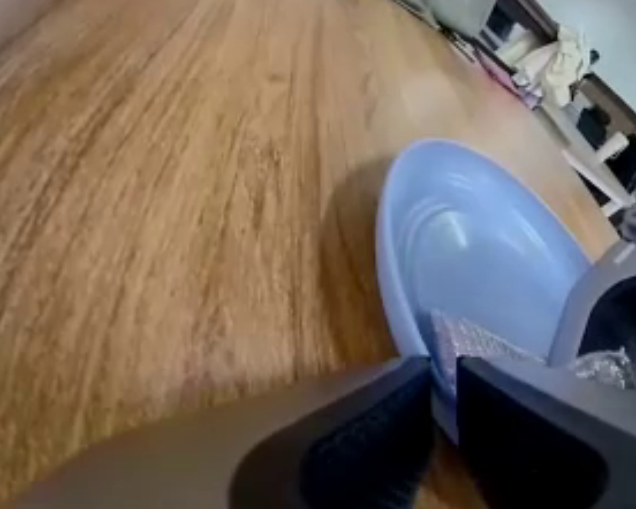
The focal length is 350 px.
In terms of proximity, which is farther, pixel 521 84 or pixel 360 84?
pixel 521 84

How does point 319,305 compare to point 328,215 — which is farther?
point 328,215

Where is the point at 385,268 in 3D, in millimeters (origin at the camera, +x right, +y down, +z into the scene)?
(26, 6, 135)

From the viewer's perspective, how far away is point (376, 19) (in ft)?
1.359

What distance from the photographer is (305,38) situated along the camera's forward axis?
26.8cm

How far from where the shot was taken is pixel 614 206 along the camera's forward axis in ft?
4.184

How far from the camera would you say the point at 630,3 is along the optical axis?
245.9 centimetres

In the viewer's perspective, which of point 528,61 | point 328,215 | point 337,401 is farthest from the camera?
point 528,61

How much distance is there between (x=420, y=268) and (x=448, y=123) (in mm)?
232

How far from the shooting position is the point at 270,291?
140 millimetres

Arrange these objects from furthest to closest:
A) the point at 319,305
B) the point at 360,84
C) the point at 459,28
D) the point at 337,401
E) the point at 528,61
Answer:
the point at 528,61
the point at 459,28
the point at 360,84
the point at 319,305
the point at 337,401

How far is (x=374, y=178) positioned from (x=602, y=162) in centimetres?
187.8

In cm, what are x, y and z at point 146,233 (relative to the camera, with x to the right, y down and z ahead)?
(-6.1, -0.6, 12.8)

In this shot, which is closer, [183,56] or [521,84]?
[183,56]

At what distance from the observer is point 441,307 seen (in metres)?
0.170

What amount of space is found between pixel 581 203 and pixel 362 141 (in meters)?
0.500

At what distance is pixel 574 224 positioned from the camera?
1.270ft

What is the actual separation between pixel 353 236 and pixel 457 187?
0.085 metres

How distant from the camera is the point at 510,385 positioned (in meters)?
0.081

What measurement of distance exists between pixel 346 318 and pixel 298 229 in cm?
4.5

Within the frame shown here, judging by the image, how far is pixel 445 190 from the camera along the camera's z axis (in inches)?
8.16

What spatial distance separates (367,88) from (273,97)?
4.32 inches

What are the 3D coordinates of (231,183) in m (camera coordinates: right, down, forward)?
(-0.038, -0.030, 0.157)
